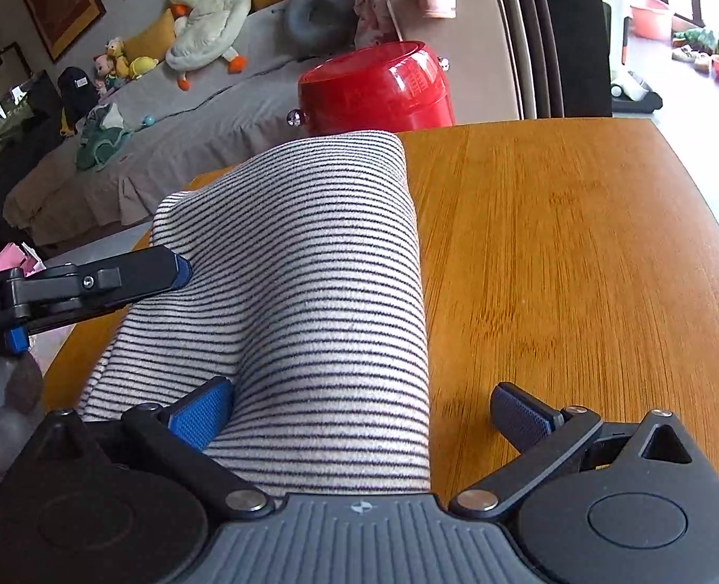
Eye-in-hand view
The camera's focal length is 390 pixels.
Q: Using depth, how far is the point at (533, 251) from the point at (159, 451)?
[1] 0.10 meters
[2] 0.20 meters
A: 2
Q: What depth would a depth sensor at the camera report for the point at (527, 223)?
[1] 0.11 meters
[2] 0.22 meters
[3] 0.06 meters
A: 2
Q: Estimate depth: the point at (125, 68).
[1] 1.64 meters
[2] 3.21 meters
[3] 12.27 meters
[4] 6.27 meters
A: 1
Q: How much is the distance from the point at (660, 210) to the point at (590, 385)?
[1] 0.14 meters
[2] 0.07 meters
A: 1
